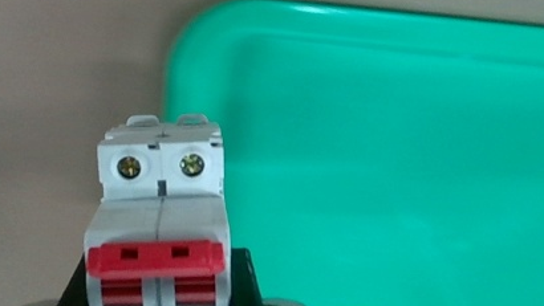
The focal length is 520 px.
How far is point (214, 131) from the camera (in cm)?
15.2
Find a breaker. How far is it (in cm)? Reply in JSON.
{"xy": [158, 235], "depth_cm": 12.4}
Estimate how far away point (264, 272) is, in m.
0.292
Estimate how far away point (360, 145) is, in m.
0.259
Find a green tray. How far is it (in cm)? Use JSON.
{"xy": [426, 162], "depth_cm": 26.1}
